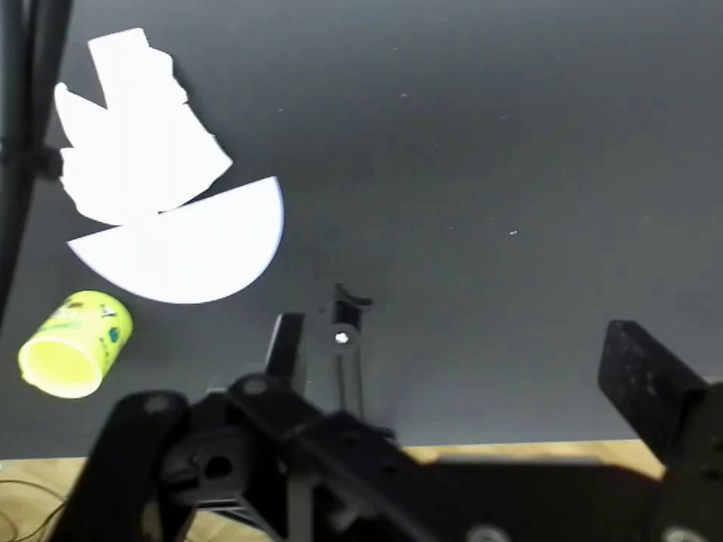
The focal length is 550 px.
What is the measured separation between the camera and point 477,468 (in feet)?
0.315

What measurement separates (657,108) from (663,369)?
49.3cm

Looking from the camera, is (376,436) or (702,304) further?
(702,304)

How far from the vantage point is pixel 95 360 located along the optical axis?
1.955 ft

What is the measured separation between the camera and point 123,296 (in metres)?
0.661

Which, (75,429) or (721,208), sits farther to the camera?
(75,429)

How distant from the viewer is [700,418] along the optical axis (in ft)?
0.337

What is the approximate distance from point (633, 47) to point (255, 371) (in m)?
0.552

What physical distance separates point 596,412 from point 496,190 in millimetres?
359

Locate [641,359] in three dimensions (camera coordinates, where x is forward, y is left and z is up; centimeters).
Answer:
(14.0, -7.0, -2.2)

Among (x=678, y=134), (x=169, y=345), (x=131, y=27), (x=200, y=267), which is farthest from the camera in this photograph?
(x=169, y=345)

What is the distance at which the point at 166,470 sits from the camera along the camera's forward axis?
97mm

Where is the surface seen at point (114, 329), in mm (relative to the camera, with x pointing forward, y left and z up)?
(639, 288, -68)

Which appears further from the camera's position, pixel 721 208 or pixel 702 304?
pixel 702 304

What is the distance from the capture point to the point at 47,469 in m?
2.073

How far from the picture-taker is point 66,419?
775mm

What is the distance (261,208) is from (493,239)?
0.841 ft

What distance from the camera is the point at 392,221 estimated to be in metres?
0.604

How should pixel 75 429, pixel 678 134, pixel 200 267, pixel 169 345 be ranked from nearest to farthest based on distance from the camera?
pixel 678 134
pixel 200 267
pixel 169 345
pixel 75 429

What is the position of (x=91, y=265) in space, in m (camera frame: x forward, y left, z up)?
(0.640, 0.315, 0.007)

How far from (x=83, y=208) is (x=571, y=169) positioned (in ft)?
1.707

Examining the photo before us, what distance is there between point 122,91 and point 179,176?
0.315 ft

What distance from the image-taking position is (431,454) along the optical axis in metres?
0.786
